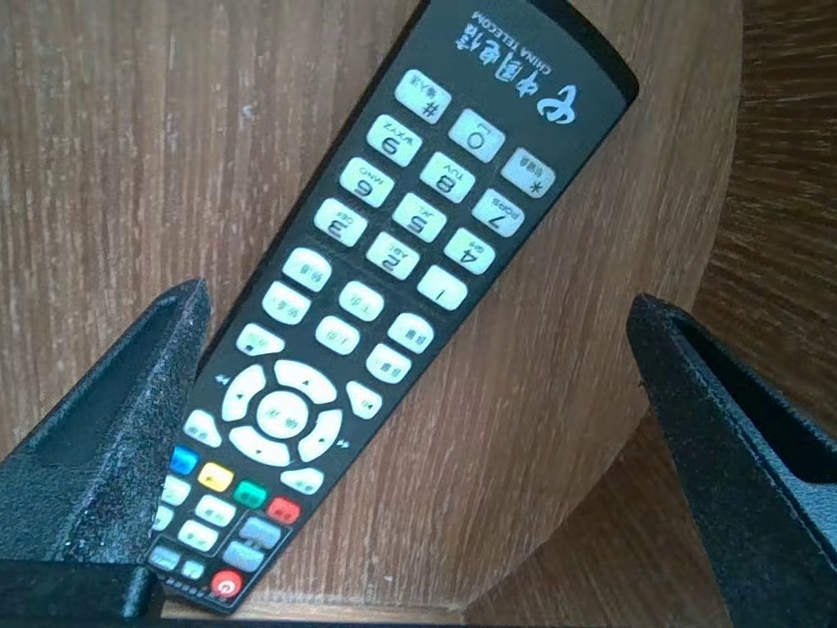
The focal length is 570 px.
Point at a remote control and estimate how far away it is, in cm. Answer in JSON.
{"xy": [500, 92], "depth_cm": 11.2}
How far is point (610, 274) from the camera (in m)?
0.158
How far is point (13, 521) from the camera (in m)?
0.066
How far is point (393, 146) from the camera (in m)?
0.118
